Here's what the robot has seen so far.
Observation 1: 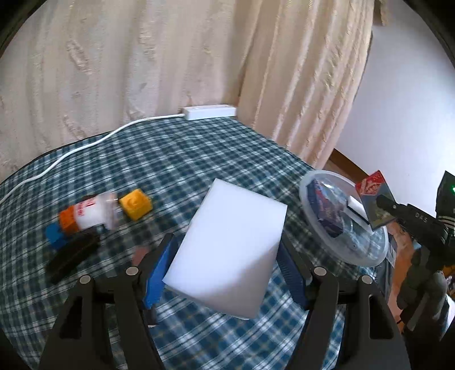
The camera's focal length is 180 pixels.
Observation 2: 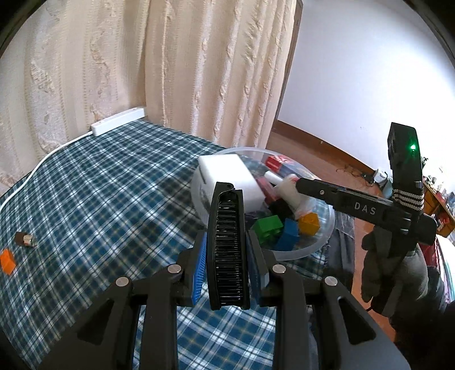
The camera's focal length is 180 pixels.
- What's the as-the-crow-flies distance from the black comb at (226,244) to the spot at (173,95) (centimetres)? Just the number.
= 56.7
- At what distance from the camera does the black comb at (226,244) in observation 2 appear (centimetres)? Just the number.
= 11.0
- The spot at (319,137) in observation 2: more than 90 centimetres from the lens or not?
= yep
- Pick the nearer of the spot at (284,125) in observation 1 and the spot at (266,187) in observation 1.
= spot at (266,187) in observation 1
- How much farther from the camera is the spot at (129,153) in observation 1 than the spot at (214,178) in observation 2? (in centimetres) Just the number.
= 10.8
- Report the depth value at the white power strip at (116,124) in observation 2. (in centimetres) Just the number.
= 40.5
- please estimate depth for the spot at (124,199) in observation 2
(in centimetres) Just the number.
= 23.5
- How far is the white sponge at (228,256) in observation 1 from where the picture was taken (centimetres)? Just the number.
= 9.5
